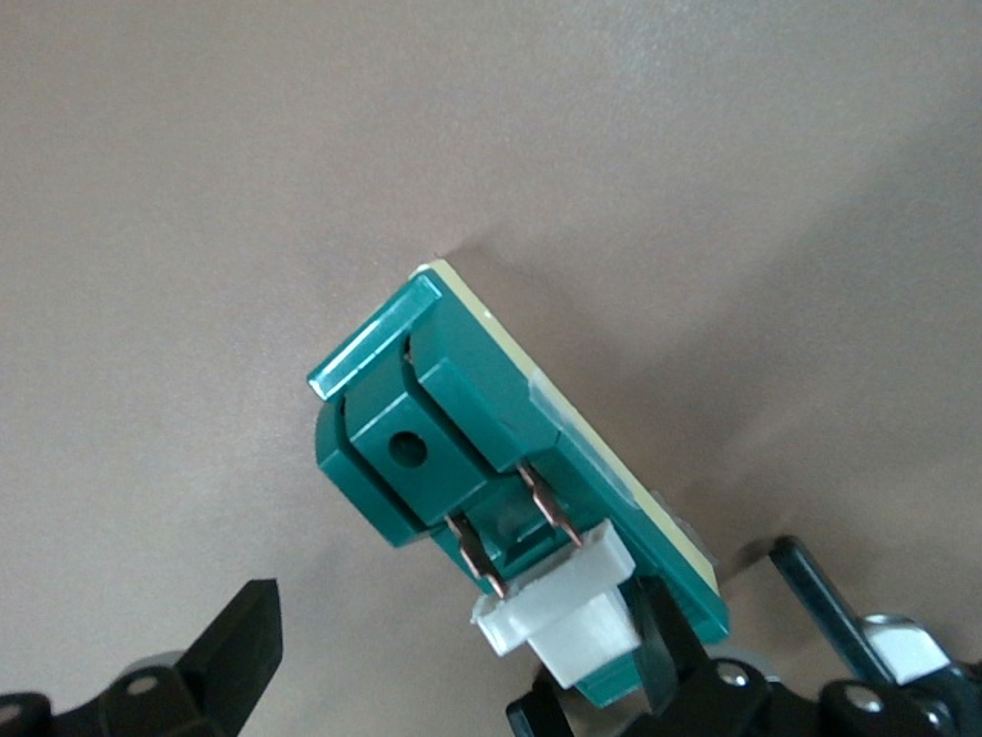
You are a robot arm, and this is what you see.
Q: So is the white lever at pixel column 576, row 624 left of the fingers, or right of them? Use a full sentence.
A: Aligning the TCP with the white lever at pixel column 576, row 624 requires a shift to the right.
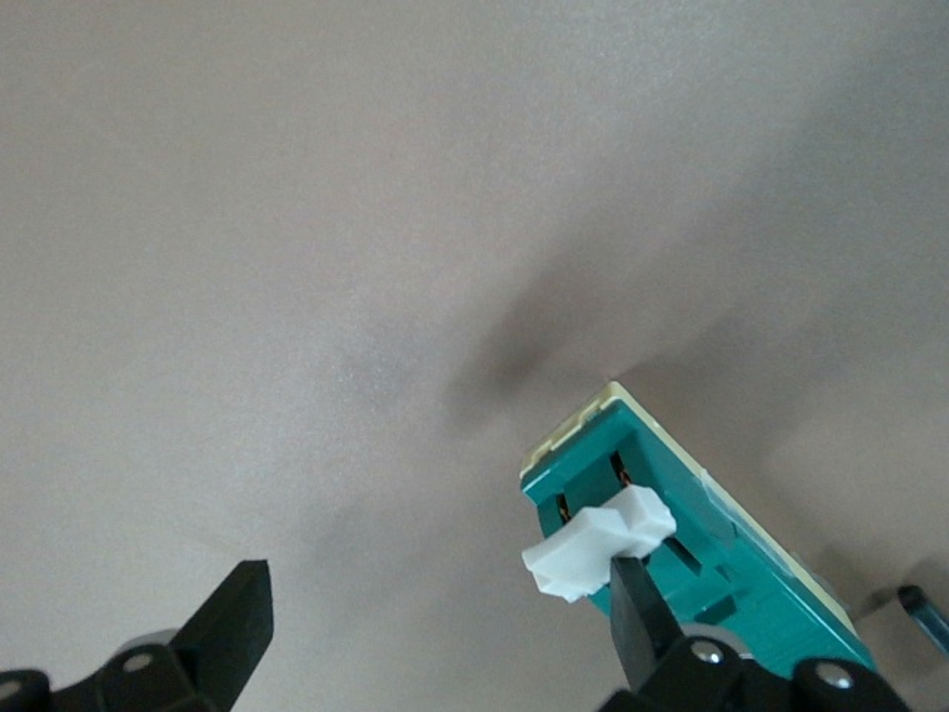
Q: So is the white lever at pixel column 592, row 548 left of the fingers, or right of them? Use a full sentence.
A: Aligning the TCP with the white lever at pixel column 592, row 548 requires a shift to the right.
